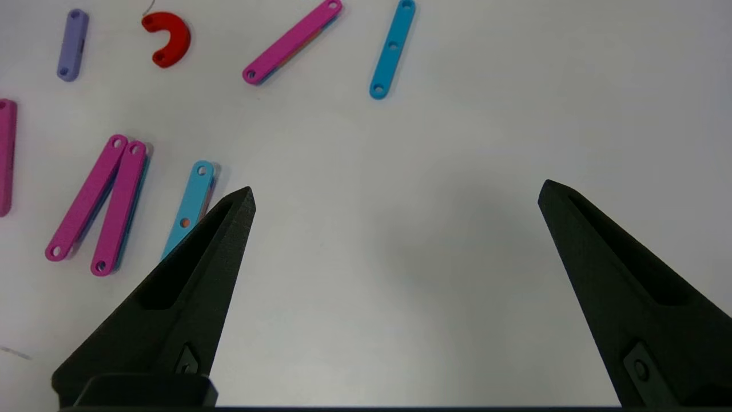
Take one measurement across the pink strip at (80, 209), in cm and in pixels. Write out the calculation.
True size ≈ 12.8 cm
Opposite edges: (52, 260), (123, 136)
Size in the image = √((123 - 52)² + (260 - 136)²) = 143 px
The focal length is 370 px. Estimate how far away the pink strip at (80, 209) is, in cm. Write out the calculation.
Depth = focal length × true size / size in the image = 370 × 12.8 / 143 = 33.1 cm
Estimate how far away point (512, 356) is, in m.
0.293
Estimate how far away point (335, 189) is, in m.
0.341
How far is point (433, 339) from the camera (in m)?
0.301
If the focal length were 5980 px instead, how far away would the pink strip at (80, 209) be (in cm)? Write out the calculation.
Depth = focal length × true size / size in the image = 5980 × 12.8 / 143 = 535.3 cm
